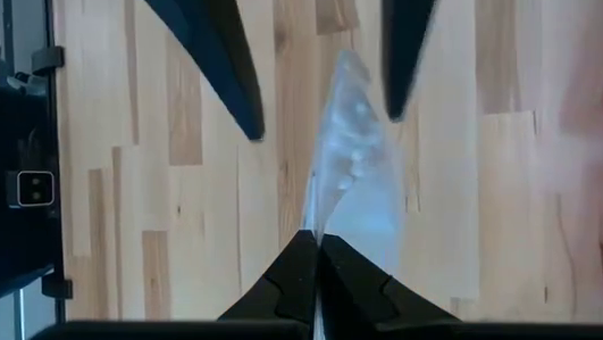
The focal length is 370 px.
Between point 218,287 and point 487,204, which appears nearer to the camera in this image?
point 487,204

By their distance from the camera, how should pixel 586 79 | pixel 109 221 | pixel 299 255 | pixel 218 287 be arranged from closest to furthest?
1. pixel 299 255
2. pixel 586 79
3. pixel 218 287
4. pixel 109 221

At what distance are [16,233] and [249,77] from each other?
486 mm

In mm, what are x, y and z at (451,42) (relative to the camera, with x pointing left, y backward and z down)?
(-121, -309, -103)

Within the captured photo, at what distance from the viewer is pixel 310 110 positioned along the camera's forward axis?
35.1 cm

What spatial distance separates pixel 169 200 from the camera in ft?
1.337

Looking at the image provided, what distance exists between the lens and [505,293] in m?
0.294

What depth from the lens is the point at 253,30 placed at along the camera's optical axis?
0.371 m

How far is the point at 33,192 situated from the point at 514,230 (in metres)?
0.522

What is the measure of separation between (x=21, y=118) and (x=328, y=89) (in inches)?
15.84

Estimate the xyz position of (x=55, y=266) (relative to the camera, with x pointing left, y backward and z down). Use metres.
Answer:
(0.336, -0.476, 0.131)

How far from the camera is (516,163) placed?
0.961 ft

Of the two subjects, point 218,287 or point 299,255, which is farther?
point 218,287

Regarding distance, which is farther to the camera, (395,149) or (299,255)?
(395,149)

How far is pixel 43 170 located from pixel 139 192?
147mm

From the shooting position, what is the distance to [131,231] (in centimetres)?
42.8

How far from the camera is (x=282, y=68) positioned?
14.18 inches

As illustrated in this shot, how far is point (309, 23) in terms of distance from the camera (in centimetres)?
35.1

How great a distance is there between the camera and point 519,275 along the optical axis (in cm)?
29.2

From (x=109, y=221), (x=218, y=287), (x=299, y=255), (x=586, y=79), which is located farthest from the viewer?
(x=109, y=221)

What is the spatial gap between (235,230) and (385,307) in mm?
329

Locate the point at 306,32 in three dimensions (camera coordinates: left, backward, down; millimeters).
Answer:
(-4, -352, -129)

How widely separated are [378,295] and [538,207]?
277mm
